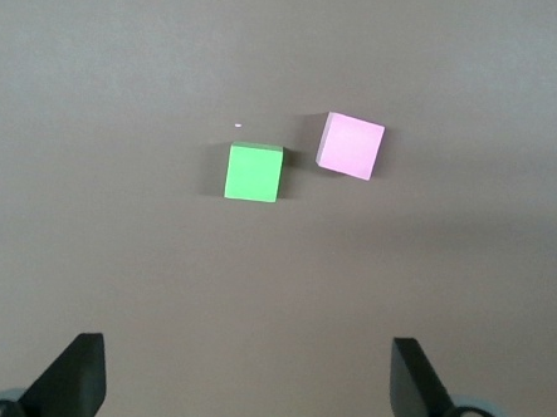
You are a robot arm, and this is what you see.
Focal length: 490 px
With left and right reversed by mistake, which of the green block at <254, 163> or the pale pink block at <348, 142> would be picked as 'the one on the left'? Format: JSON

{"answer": "the pale pink block"}

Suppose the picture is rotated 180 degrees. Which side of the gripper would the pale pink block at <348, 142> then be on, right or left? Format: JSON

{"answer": "left"}

